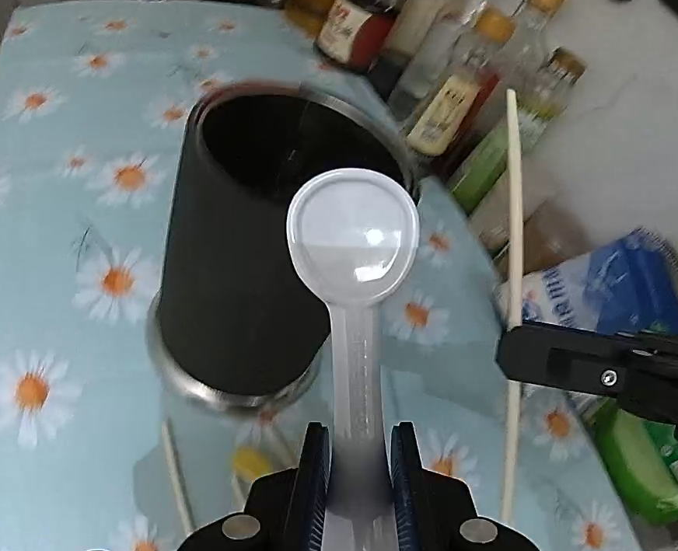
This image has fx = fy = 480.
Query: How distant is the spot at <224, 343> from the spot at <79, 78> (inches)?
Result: About 14.9 in
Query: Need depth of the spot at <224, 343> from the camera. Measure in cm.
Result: About 23.6 cm
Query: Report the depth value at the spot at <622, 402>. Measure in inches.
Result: About 5.1 in
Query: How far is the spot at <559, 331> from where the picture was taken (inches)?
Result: About 5.9 in
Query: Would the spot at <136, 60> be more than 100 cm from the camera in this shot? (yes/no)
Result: No
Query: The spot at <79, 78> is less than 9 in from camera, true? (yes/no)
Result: No
